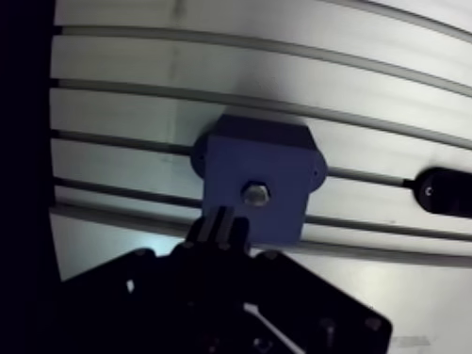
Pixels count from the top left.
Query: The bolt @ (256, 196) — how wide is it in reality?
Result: 0.018 m.
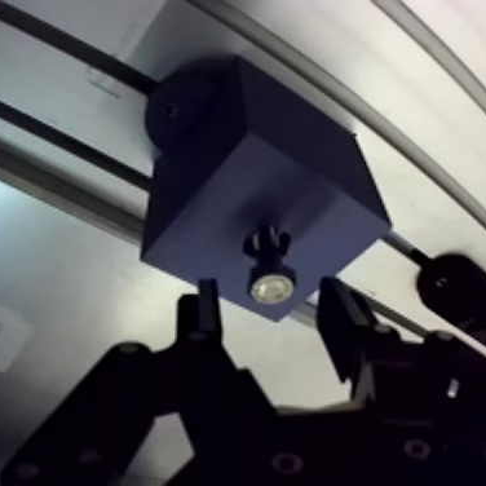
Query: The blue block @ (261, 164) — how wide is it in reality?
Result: 0.109 m.
